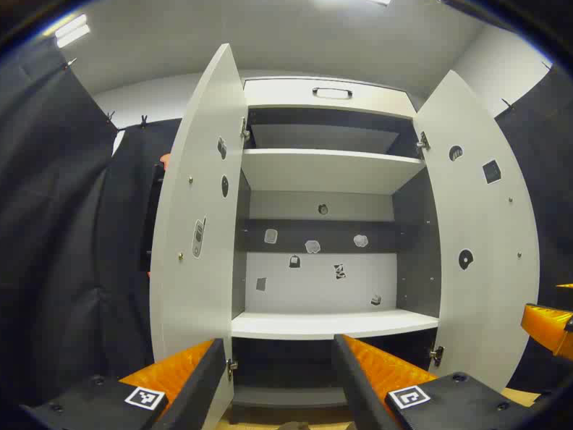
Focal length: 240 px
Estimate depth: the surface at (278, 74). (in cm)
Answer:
Approx. 190.7 centimetres.
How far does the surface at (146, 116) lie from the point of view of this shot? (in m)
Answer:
Approx. 1.312 metres.
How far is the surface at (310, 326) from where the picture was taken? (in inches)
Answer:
Approx. 19.0 inches.
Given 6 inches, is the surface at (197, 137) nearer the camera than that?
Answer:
Nope.
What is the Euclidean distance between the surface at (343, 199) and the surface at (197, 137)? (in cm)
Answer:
Approx. 62.7 centimetres.
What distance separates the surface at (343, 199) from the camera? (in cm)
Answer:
Approx. 82.5 centimetres.
